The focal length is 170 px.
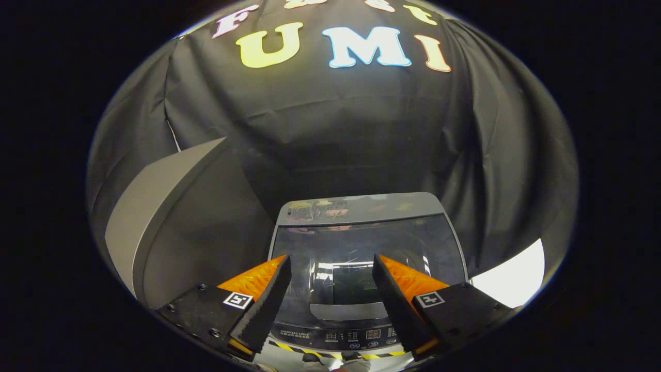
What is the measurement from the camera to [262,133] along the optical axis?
70.7cm

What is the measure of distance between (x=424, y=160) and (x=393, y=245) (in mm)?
721

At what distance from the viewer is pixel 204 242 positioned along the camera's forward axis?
0.574ft

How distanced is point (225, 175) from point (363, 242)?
28.5 cm

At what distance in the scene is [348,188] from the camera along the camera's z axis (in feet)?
2.98

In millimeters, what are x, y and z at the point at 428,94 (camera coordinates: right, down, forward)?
(440, -530, 573)

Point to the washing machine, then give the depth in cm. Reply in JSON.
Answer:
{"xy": [361, 258], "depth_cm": 29.1}

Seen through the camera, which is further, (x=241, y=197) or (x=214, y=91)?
(x=214, y=91)

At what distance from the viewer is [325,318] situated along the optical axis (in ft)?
0.67

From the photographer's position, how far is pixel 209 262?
0.17m

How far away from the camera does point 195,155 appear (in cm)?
19.5

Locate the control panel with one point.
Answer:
(343, 336)

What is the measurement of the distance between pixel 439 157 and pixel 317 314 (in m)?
1.04

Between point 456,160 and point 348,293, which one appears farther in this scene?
point 456,160

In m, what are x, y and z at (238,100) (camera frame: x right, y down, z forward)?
(-0.453, -0.498, 0.581)

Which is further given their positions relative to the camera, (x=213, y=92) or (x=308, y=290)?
(x=213, y=92)

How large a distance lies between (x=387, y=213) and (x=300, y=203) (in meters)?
0.20

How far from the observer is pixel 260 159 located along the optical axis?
0.79m

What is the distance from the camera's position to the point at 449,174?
0.90 meters

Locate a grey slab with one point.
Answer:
(155, 222)
